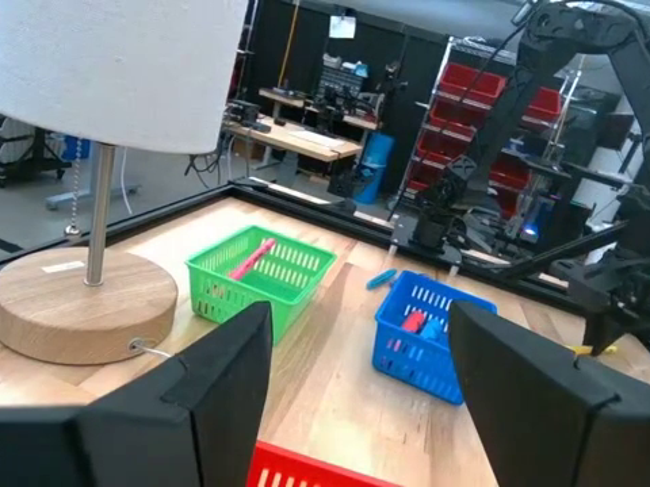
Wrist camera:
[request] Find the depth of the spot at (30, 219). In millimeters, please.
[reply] I'd estimate 2523 millimeters.
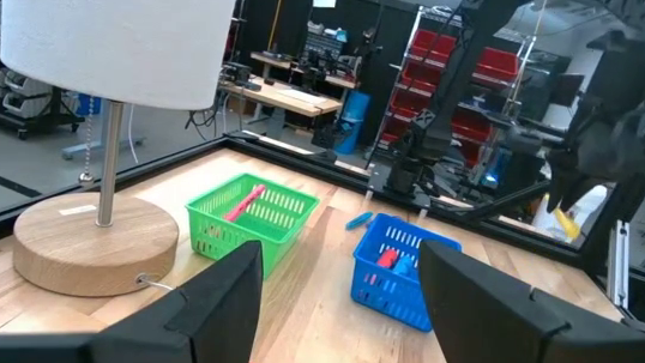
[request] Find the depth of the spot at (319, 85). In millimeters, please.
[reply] I'd estimate 4858 millimeters.
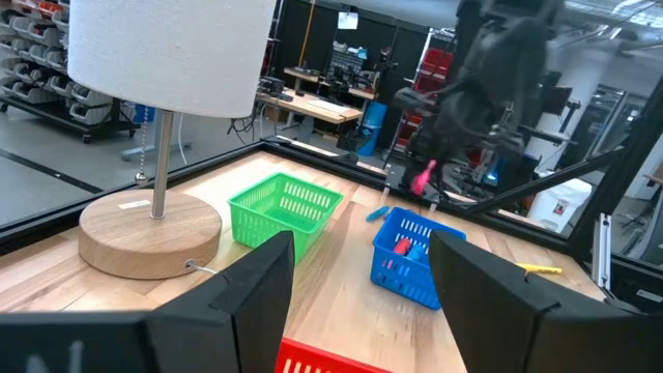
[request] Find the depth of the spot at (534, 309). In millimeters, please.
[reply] I'd estimate 60 millimeters.
